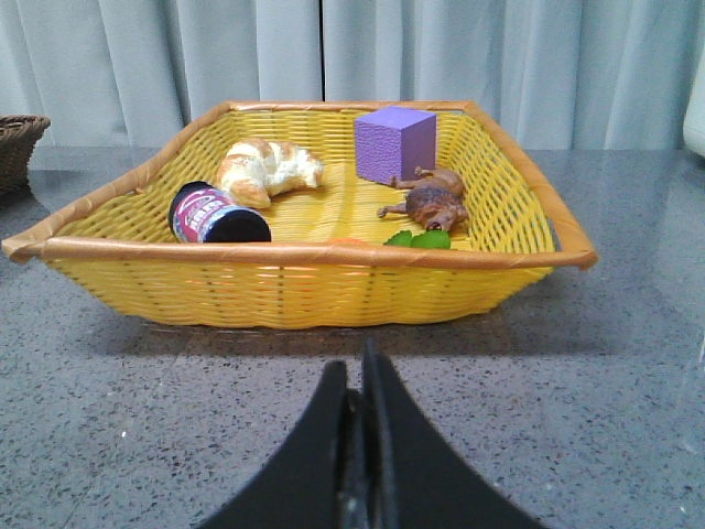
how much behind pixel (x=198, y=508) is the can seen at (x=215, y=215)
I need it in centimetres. Approximately 13.9cm.
